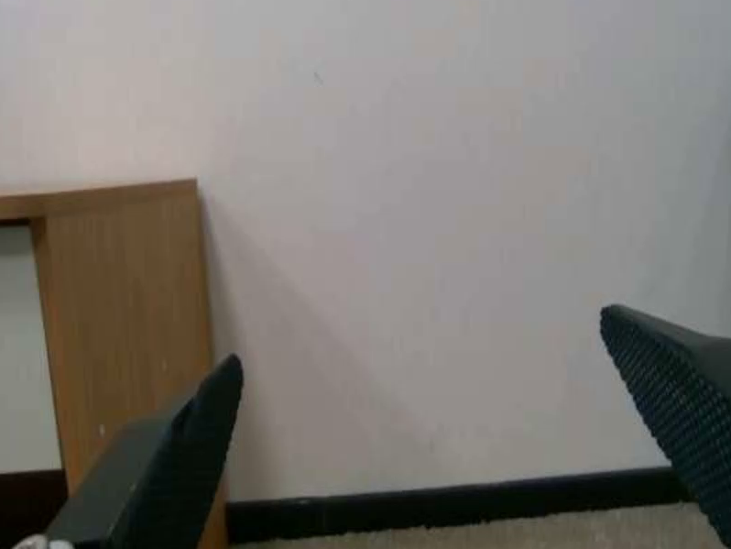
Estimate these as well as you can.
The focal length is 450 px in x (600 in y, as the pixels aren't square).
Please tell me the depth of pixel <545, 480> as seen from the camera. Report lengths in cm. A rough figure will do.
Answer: about 71 centimeters
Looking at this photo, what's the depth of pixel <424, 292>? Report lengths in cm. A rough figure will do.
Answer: about 67 centimeters
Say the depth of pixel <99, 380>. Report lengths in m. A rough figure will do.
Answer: about 0.40 meters
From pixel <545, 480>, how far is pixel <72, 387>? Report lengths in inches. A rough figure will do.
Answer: about 26 inches
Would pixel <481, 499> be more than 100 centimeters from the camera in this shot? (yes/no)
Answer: no
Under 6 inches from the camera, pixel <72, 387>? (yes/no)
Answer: no
